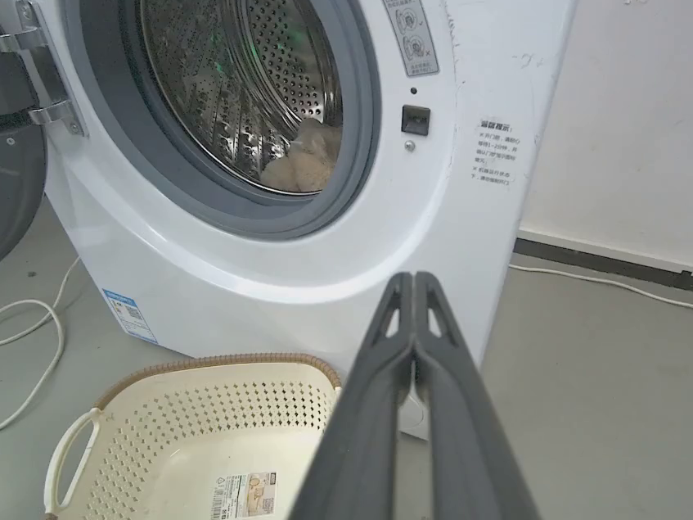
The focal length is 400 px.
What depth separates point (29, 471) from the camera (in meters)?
0.616

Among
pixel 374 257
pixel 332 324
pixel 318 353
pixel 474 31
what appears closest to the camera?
pixel 474 31

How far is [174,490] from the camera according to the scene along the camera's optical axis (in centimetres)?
56.9

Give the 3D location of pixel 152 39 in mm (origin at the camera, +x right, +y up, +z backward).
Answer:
(-227, 260, -499)

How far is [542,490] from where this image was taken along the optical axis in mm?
523

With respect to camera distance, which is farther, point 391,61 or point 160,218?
point 160,218

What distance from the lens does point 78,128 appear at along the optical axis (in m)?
0.503

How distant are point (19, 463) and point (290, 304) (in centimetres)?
49.2

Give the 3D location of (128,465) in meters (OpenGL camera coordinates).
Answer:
(-0.278, -0.264, -0.546)

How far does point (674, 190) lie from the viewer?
0.684 metres

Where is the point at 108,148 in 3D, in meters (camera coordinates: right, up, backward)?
(-0.279, 0.132, -0.509)

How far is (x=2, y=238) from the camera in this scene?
52.2cm

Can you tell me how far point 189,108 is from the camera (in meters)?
0.565

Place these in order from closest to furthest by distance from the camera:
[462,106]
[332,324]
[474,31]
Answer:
[474,31] → [462,106] → [332,324]

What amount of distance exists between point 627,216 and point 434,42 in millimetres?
707

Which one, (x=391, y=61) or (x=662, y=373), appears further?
(x=662, y=373)

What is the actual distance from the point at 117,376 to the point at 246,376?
1.017 ft

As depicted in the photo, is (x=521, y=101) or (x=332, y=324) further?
(x=332, y=324)

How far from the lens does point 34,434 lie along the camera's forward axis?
663 millimetres

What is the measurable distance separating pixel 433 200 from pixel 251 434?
0.470 meters

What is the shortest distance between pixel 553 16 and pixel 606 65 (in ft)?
1.830

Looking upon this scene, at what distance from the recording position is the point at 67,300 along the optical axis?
896mm

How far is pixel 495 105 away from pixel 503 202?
0.075m
